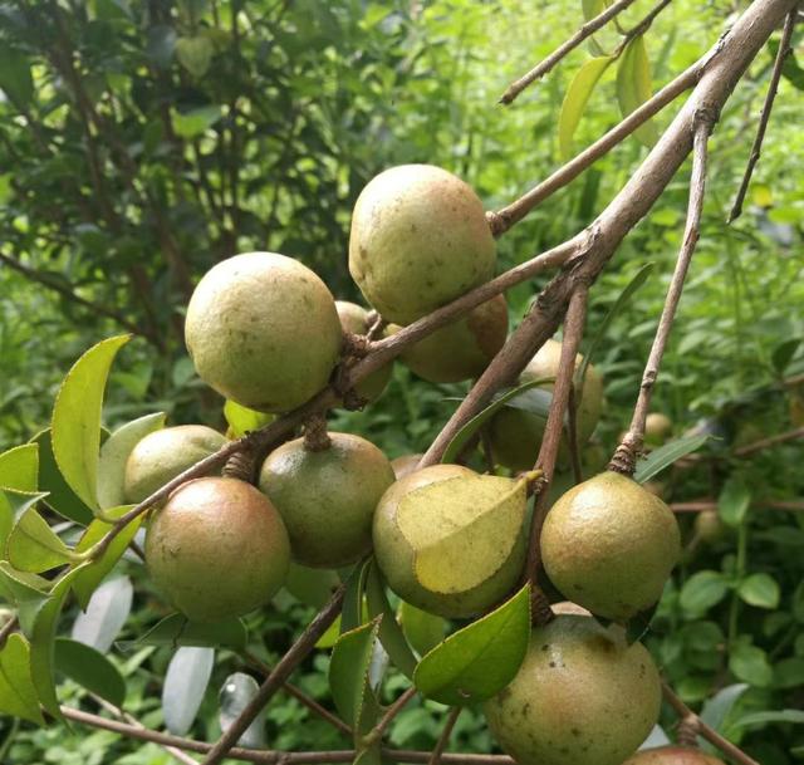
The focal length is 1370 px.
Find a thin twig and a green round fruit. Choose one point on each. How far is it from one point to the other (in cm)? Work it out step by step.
Thin twig: pixel (672, 298), depth ≈ 32.0 cm
Green round fruit: pixel (263, 330), depth ≈ 32.5 cm
Difference in the image plane ≈ 9.6 cm
Depth difference = 32.5 − 32.0 = 0.5 cm
Distance = √(difference in the image plane² + depth difference²) = √(9.6² + 0.5²) = 9.6 cm
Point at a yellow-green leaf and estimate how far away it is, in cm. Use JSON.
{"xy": [83, 418], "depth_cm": 32.6}
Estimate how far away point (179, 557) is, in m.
0.319
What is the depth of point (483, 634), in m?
0.291
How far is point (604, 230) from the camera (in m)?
0.350
